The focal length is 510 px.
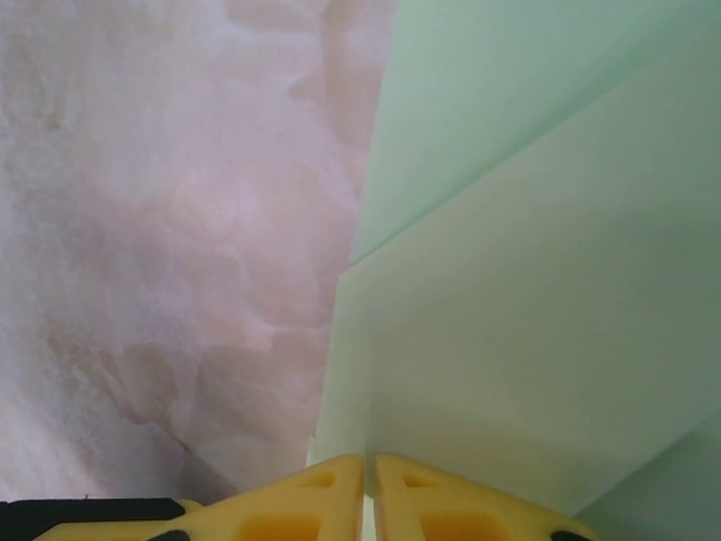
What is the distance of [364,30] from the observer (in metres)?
0.075

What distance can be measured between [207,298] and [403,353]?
0.051 meters

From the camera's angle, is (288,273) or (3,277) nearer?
(288,273)

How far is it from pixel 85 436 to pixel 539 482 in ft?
0.515

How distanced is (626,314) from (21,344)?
0.205 metres

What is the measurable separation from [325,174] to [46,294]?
12.7 centimetres

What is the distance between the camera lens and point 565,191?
62mm

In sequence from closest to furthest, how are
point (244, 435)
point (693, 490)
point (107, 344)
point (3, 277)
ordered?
point (693, 490)
point (244, 435)
point (107, 344)
point (3, 277)

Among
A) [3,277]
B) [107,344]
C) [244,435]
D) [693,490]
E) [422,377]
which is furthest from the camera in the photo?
[3,277]

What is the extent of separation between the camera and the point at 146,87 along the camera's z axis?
110 millimetres

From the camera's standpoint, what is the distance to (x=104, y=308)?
14.2cm

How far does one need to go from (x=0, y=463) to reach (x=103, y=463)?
0.116m

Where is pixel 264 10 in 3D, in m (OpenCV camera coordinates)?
(-0.016, -0.044, 0.086)

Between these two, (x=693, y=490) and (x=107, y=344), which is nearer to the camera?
(x=693, y=490)

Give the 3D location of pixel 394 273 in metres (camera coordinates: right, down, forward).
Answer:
(0.005, 0.001, 0.080)

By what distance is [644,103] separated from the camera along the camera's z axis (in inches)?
2.16

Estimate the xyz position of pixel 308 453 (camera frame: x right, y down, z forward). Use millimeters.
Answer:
(-10, 37, 101)

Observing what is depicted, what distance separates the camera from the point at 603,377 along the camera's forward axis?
0.064 metres

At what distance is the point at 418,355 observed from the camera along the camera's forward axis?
0.080 m

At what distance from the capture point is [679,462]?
0.060 metres

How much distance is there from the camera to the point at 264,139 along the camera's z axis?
92 mm

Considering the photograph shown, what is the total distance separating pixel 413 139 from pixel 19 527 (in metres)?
0.126

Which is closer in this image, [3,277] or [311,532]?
[311,532]
